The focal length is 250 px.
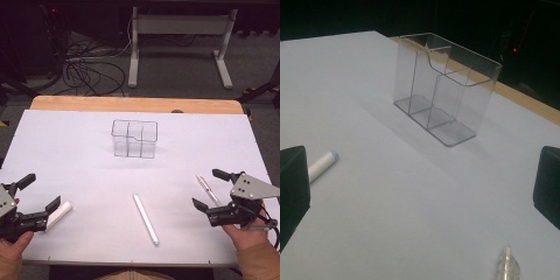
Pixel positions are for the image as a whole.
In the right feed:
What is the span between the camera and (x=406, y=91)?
0.359m

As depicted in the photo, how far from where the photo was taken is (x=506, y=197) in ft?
0.913

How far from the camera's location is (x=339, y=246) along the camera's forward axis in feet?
0.656

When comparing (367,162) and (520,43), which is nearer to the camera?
(367,162)

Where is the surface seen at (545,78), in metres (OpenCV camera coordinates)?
(0.883, -0.435, 1.890)

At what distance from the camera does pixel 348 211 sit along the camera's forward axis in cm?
22.7

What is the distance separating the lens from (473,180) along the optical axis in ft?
0.954

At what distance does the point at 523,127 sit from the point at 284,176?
0.386 meters

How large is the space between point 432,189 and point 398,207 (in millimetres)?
44

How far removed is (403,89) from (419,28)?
125.2 cm

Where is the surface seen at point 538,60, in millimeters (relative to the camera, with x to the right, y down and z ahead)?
(847, -577, 1916)

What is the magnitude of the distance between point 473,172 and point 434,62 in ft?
0.512

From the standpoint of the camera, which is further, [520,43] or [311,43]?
[520,43]

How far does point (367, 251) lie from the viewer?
20.2 cm

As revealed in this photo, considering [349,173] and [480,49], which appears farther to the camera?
[480,49]

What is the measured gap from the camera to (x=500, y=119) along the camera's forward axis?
409 mm

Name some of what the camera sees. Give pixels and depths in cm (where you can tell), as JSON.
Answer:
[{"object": "clear pen", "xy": [507, 264]}, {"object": "white marker", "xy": [321, 164], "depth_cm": 25.4}]

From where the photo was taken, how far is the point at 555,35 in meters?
1.766
